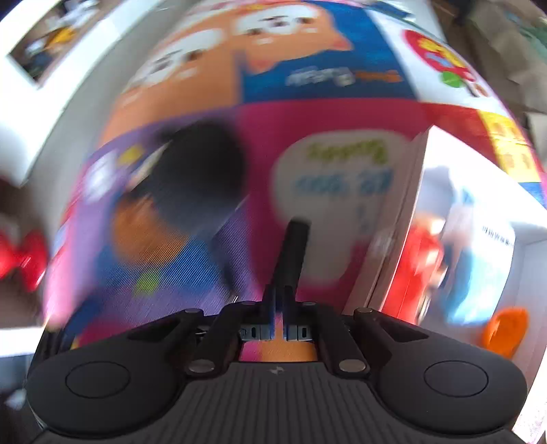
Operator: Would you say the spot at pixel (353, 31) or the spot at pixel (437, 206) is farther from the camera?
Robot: the spot at pixel (353, 31)
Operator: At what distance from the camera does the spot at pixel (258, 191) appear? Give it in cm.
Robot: 21.1 cm
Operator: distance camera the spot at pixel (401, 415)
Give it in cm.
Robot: 3.6 cm
